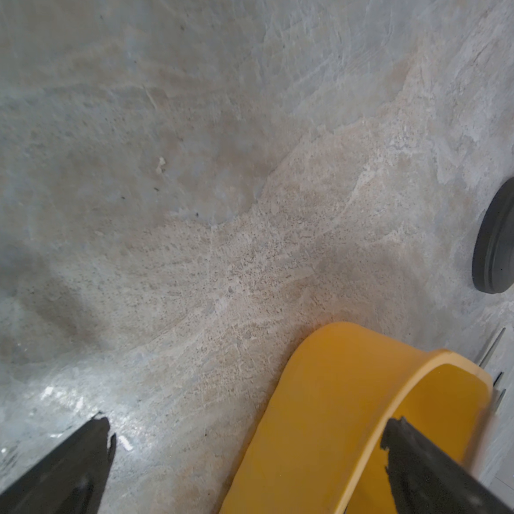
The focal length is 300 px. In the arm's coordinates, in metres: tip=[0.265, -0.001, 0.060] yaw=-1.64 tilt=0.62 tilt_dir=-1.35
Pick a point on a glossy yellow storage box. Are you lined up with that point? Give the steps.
Glossy yellow storage box: at (355, 379)
Spot straight below the gripper: (189, 352)
Gap right in the picture ≈ 0.061 m
Gap up in the picture ≈ -0.013 m
Picture right, in the arm's axes = (cos(yaw), sin(yaw)) = (cos(-1.64), sin(-1.64)) = (-0.069, -0.998)
Picture up, in the arm's axes = (-sin(yaw), cos(yaw)) = (0.998, -0.069)
Move = gap right * picture right + gap up * picture up = 0.061 * (-0.069, -0.998) + (-0.013) * (0.998, -0.069) = (-0.017, -0.060) m
Target = tip + move = (0.265, -0.001) + (-0.017, -0.060) = (0.248, -0.061) m
Distance to move = sqrt((-0.017)^2 + (-0.060)^2) = 0.062 m
Lined up (within 0.02 m)? 0.062 >= 0.02, so no
